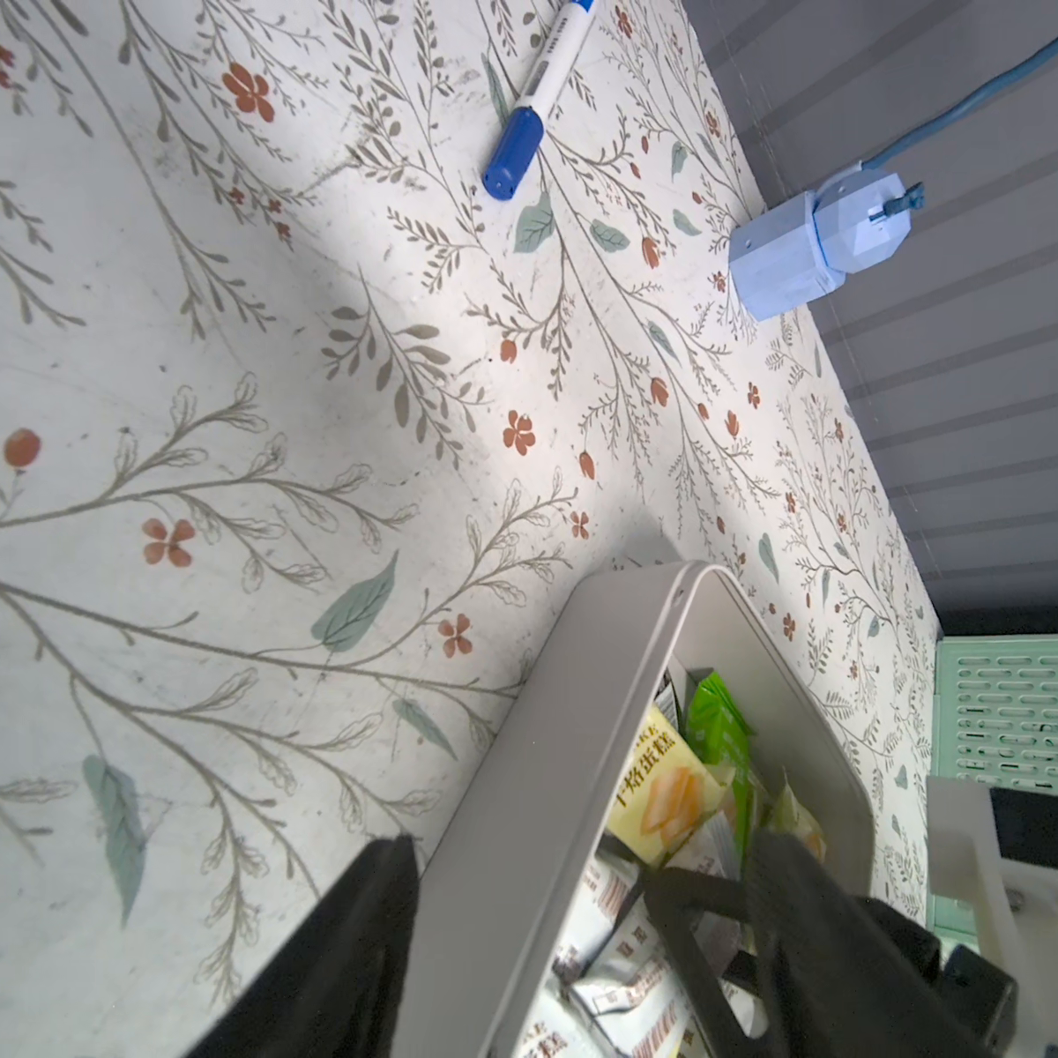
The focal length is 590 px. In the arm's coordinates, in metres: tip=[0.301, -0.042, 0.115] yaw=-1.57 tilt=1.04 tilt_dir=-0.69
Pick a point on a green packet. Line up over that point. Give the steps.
Green packet: at (719, 736)
Going straight down, the gripper lands at: (308, 797)
Error right in the picture ≈ 0.173 m
Error up in the picture ≈ 0.008 m
Picture right, in the arm's axes = (cos(yaw), sin(yaw)) = (cos(-1.57), sin(-1.57)) = (0.001, -1.000)
Picture up, in the arm's axes = (-sin(yaw), cos(yaw)) = (1.000, 0.001)
Move = error right × picture right + error up × picture up = 0.173 × (0.001, -1.000) + 0.008 × (1.000, 0.001) = (0.008, -0.173) m
Target = tip + move = (0.301, -0.042) + (0.008, -0.173) = (0.309, -0.215) m
Length of the move = √(0.008² + (-0.173)²) = 0.173 m
Already lined up (within 0.02 m)? 0.173 ≥ 0.02, so no
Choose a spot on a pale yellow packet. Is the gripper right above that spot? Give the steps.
Pale yellow packet: at (666, 795)
Going straight down, the gripper lands at: (308, 797)
Error right in the picture ≈ 0.119 m
Error up in the picture ≈ -0.009 m
Picture right, in the arm's axes = (cos(yaw), sin(yaw)) = (cos(-1.57), sin(-1.57)) = (0.001, -1.000)
Picture up, in the arm's axes = (-sin(yaw), cos(yaw)) = (1.000, 0.001)
Move = error right × picture right + error up × picture up = 0.119 × (0.001, -1.000) + (-0.009) × (1.000, 0.001) = (-0.009, -0.119) m
Target = tip + move = (0.301, -0.042) + (-0.009, -0.119) = (0.292, -0.161) m
Length of the move = √((-0.009)² + (-0.119)²) = 0.119 m
Lined up (within 0.02 m)? 0.119 ≥ 0.02, so no
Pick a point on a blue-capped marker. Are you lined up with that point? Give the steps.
Blue-capped marker: at (525, 126)
Going straight down, the gripper lands at: (308, 797)
Error right in the picture ≈ 0.052 m
Error up in the picture ≈ 0.234 m
Picture right, in the arm's axes = (cos(yaw), sin(yaw)) = (cos(-1.57), sin(-1.57)) = (0.001, -1.000)
Picture up, in the arm's axes = (-sin(yaw), cos(yaw)) = (1.000, 0.001)
Move = error right × picture right + error up × picture up = 0.052 × (0.001, -1.000) + 0.234 × (1.000, 0.001) = (0.234, -0.052) m
Target = tip + move = (0.301, -0.042) + (0.234, -0.052) = (0.535, -0.094) m
Length of the move = √(0.234² + (-0.052)²) = 0.240 m
Lined up (within 0.02 m)? 0.240 ≥ 0.02, so no
